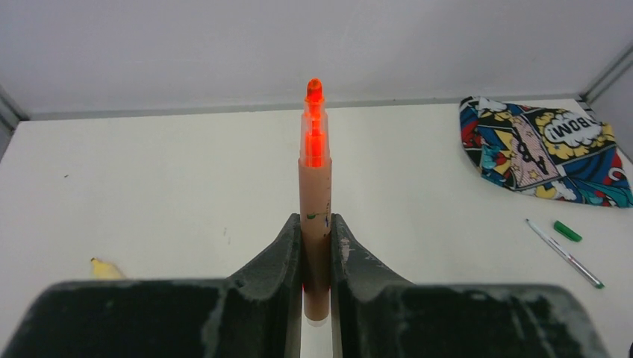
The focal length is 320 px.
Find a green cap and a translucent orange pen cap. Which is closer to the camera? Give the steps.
Green cap: pixel (568, 233), depth ≈ 50.9 cm
Translucent orange pen cap: pixel (315, 143), depth ≈ 9.8 cm
Compare the depths: 9.8 < 50.9
Closer to the camera: translucent orange pen cap
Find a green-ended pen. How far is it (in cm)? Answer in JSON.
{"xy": [550, 242], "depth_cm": 49.9}
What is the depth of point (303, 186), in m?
0.105
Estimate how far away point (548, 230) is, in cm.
51.7
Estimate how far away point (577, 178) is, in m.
0.561
